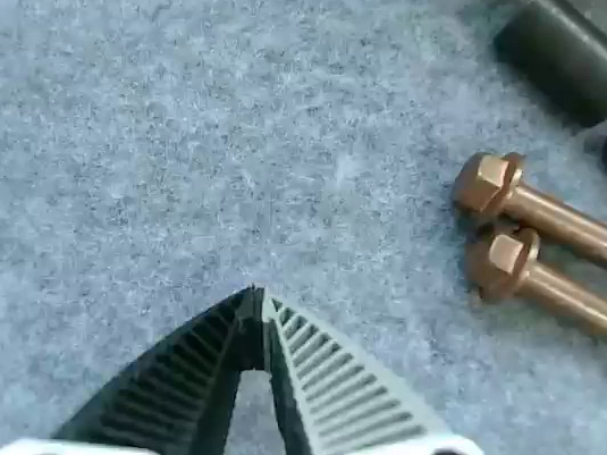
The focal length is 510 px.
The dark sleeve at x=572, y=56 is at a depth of 12.7 cm.
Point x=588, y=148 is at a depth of 13.9 cm.
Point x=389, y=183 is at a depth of 13.8 cm.
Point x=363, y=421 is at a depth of 8.5 cm.
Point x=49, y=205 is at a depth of 13.8 cm.
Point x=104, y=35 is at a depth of 14.2 cm.
